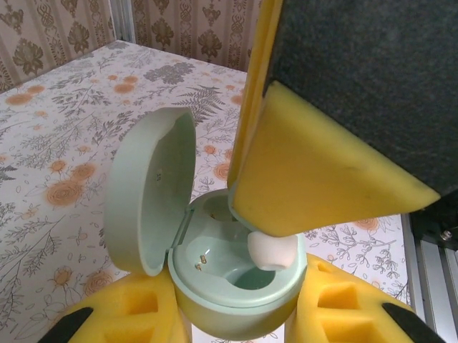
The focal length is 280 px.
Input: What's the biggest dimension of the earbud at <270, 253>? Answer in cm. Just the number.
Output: 1.3
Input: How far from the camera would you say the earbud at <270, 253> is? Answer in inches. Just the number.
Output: 2.9
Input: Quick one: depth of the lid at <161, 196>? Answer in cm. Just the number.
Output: 9.4
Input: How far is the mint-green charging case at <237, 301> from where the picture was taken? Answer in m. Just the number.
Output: 0.063
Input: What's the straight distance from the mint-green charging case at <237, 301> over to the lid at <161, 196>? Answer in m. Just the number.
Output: 0.045
